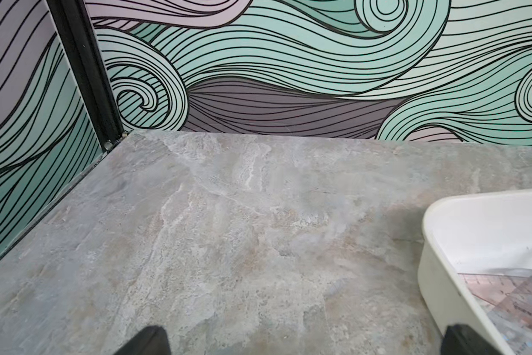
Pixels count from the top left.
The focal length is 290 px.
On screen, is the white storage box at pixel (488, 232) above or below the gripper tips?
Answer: above
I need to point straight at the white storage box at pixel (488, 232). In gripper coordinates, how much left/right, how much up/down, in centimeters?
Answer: right 16.5cm / down 7.1cm
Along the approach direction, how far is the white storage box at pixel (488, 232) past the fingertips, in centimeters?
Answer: 14.7cm
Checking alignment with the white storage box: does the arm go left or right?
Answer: right
